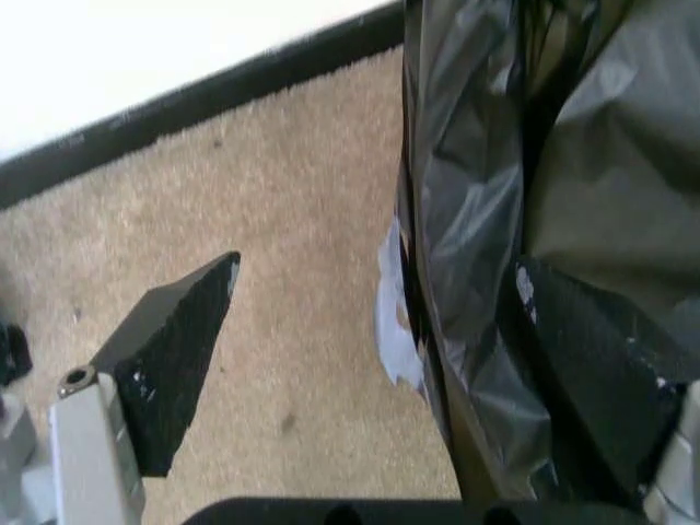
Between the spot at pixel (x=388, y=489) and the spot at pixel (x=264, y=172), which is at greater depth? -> The spot at pixel (x=264, y=172).
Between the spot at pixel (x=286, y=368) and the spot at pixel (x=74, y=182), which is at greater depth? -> The spot at pixel (x=74, y=182).
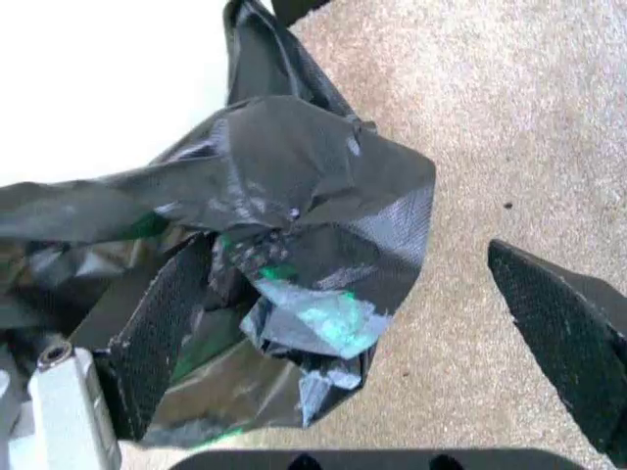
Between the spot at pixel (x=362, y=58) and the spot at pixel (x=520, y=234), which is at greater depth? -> The spot at pixel (x=362, y=58).
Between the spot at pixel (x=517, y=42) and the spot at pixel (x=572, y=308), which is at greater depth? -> The spot at pixel (x=517, y=42).
